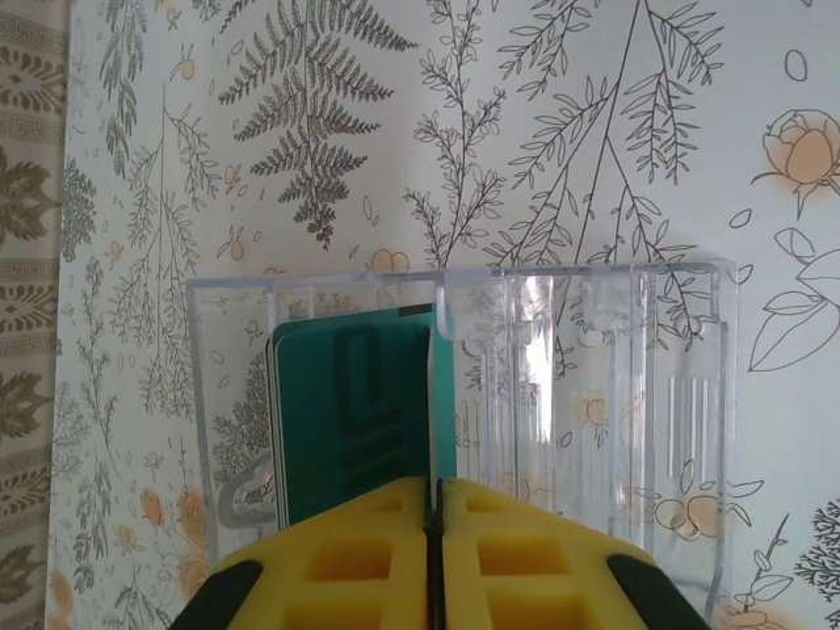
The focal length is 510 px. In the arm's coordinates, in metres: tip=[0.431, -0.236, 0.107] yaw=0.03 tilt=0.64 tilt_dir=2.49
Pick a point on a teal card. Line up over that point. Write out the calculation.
Teal card: pixel (348, 420)
Spot straight below the gripper: (565, 402)
Error right in the image ~ -0.021 m
Error up in the image ~ 0.013 m, after correcting for the viewing angle (in raw pixels, the point is below the landing spot)
Image right, in the arm's axes = (cos(yaw), sin(yaw)) = (cos(0.03), sin(0.03)) = (1.000, 0.030)
Image up, in the arm's axes = (-sin(yaw), cos(yaw)) = (-0.030, 1.000)
Move = error right * image right + error up * image up = -0.021 * (1.000, 0.030) + 0.013 * (-0.030, 1.000) = (-0.021, 0.012) m
Target = tip + move = (0.431, -0.236) + (-0.021, 0.012) = (0.410, -0.224) m
Distance to move = sqrt((-0.021)**2 + 0.012**2) = 0.024 m
Lined up before the move (within 0.02 m)? 0.024 >= 0.02, so no
